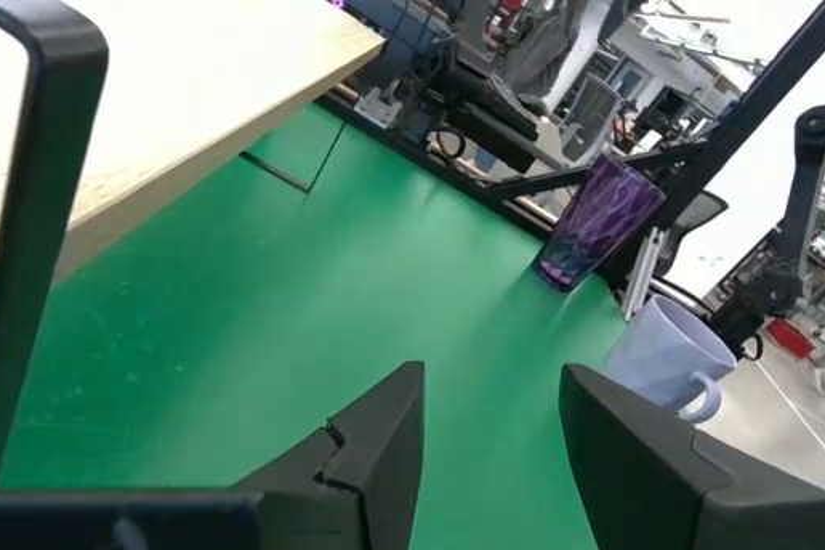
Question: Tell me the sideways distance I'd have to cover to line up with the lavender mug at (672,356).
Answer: Right: 181 mm

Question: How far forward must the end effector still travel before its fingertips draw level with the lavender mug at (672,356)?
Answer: 303 mm

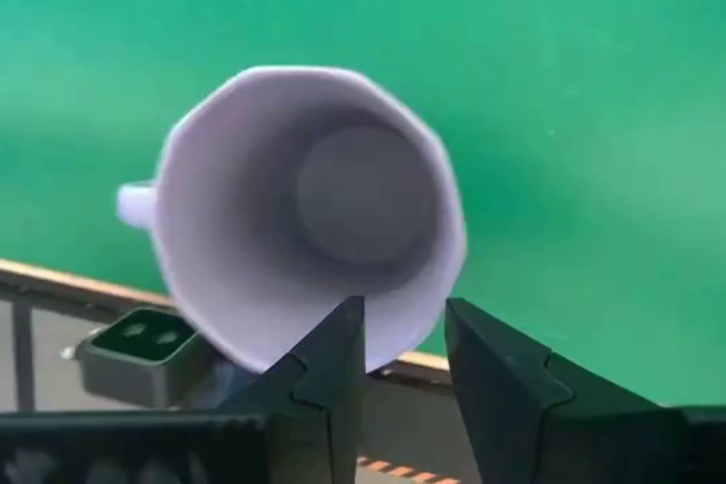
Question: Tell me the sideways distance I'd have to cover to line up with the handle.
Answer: Left: 88 mm

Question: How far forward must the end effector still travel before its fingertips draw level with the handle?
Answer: 40 mm

